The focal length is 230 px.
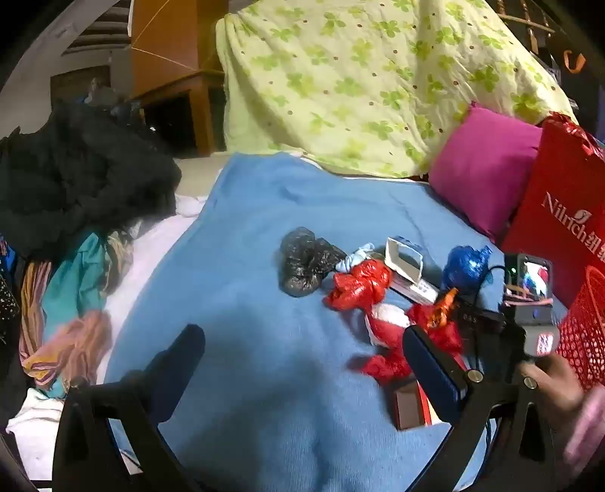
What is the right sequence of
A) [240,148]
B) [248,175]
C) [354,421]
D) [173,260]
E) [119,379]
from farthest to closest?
[240,148] → [248,175] → [173,260] → [119,379] → [354,421]

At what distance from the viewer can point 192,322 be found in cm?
30.4

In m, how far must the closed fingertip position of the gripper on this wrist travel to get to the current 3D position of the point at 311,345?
0.16

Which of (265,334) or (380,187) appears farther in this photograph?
(380,187)

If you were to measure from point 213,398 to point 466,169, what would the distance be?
2.338ft

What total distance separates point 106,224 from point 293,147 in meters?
0.72

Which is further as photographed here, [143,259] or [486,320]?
[143,259]

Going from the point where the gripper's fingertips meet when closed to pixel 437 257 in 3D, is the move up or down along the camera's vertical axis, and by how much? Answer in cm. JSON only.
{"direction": "up", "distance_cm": 3.9}

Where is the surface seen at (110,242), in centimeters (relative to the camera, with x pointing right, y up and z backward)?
(-44.4, 4.0, -40.1)

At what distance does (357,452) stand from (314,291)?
0.755 ft

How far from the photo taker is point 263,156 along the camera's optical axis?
663 millimetres

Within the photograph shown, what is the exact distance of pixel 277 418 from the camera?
20.7 centimetres

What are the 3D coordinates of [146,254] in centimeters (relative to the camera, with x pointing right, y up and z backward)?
(-35.8, 1.1, -45.0)

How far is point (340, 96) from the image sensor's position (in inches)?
31.02

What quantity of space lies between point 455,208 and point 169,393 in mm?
716

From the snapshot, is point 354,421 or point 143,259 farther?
point 143,259

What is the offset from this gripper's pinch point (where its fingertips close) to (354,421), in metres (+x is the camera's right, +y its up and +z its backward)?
(0.056, -0.135, -0.067)

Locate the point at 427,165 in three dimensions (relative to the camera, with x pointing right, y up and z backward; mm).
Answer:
(516, 386, -799)

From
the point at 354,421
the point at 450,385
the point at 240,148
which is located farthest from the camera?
the point at 240,148

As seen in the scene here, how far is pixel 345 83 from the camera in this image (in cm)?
75.8

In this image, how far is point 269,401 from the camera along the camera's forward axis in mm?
222

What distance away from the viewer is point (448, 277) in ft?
0.94

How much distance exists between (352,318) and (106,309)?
451 millimetres

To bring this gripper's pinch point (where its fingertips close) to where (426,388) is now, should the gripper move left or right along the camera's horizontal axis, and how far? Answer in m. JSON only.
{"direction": "right", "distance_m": 0.053}

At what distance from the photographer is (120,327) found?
11.50 inches

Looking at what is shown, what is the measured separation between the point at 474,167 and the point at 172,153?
111.6 centimetres

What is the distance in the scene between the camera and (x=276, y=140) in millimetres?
908
